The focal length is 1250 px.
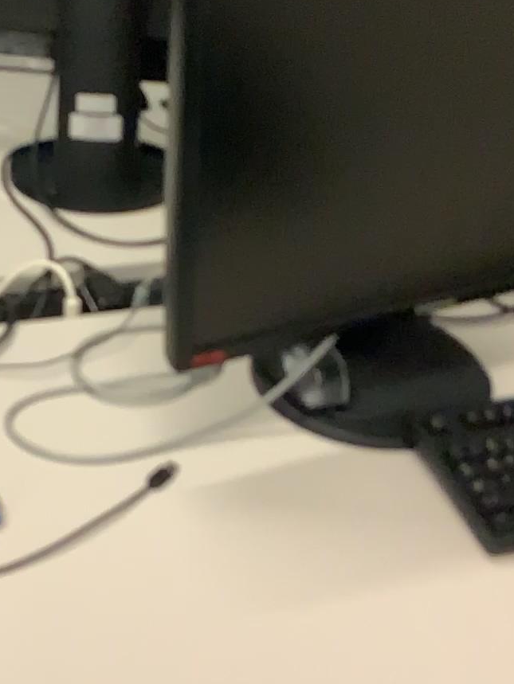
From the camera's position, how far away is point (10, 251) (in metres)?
1.50

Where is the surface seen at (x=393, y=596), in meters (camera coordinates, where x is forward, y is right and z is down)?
(1.06, 0.11, 0.21)

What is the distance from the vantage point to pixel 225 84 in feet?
3.26

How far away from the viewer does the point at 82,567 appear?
1057 mm

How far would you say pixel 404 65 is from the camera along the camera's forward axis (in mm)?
1075

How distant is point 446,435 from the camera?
1215mm

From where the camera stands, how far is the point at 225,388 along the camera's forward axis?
1267mm

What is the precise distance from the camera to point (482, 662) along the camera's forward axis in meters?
1.01

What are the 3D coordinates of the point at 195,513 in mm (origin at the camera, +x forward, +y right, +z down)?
(1126, -55, 152)

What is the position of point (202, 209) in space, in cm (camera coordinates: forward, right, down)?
(104, -5, -11)

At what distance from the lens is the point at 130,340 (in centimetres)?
135

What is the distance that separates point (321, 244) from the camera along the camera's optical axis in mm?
1129
